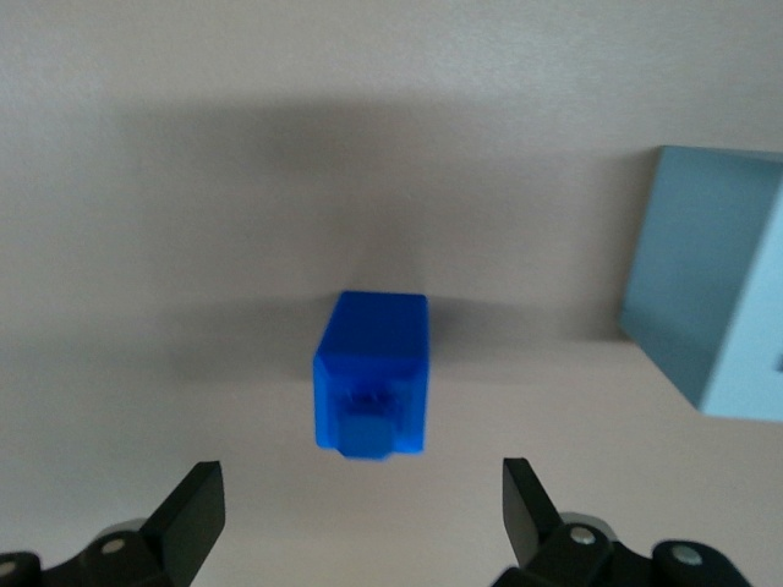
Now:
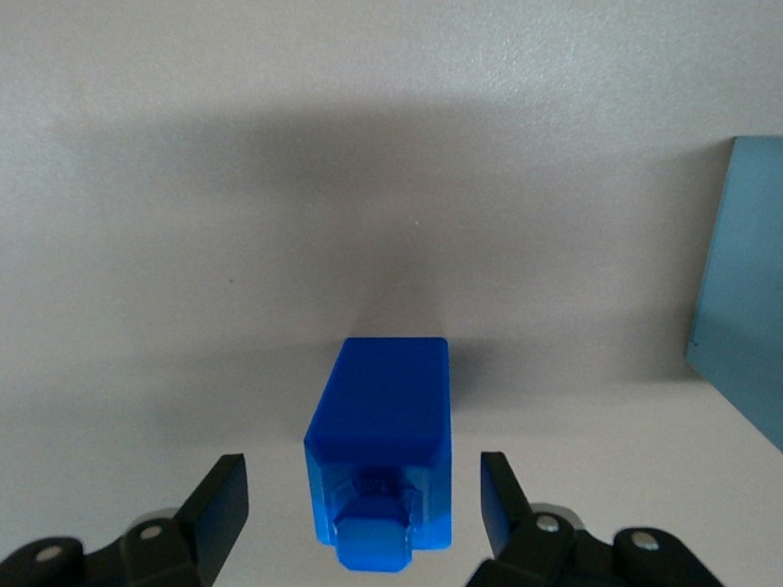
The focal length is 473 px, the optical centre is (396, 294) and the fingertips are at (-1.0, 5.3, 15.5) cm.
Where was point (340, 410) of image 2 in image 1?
[342, 340]
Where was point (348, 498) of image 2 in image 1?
[346, 404]
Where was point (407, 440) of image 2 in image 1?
[395, 361]
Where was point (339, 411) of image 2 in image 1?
[341, 340]
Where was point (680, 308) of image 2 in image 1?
[614, 282]
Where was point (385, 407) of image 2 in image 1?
[378, 340]
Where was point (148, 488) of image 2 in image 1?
[156, 416]
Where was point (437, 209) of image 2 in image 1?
[426, 187]
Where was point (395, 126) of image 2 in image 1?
[397, 116]
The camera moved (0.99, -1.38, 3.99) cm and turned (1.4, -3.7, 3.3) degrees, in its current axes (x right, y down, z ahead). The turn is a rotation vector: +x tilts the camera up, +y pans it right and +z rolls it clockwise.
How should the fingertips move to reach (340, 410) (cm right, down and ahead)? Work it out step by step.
Match in image 1: (342, 340)
Lens distortion: small
Without the rotation = (342, 340) rotated by (-1.4, 3.7, -3.3) degrees = (376, 354)
Disparity in y = 354 - 410 = -56 px
Pixels from centre = 354 - 294 = 60 px
Depth = (focal length · move down - pixels from centre · move ahead) / disparity = (473 · (-1.38) - 60 · 3.99) / (-56) = (-652.74 - 239.4) / (-56) = -892.14 / (-56) = 15.9 cm
Right of the camera = (x - centre x) · depth / focal length = (340 - 396) · 15.9 / 473 = -1.9 cm
Down from the camera = (y - centre y) · depth / focal length = (410 - 294) · 15.9 / 473 = 3.9 cm
Offset = (right, down, depth) - fingertips = (-1.9, 3.9, 15.9) - (-1.0, 5.3, 15.5) = (-0.9, -1.4, 0.4) cm
Between the fingers? maybe
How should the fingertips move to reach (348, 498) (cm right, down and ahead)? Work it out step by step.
Match in image 1: (346, 404)
Lens distortion: small
Without the rotation = (346, 404) rotated by (-1.4, 3.7, -3.3) degrees = (383, 418)
Disparity in y = 418 - 498 = -80 px
Pixels from centre = 418 - 294 = 124 px
Depth = (focal length · move down - pixels from centre · move ahead) / disparity = (473 · (-1.38) - 124 · 3.99) / (-80) = (-652.74 - 494.76) / (-80) = -1147.5 / (-80) = 14.3 cm
Right of the camera = (x - centre x) · depth / focal length = (348 - 396) · 14.3 / 473 = -1.5 cm
Down from the camera = (y - centre y) · depth / focal length = (498 - 294) · 14.3 / 473 = 6.2 cm
Offset = (right, down, depth) - fingertips = (-1.5, 6.2, 14.3) - (-1.0, 5.3, 15.5) = (-0.5, 0.9, -1.2) cm
Between the fingers? yes
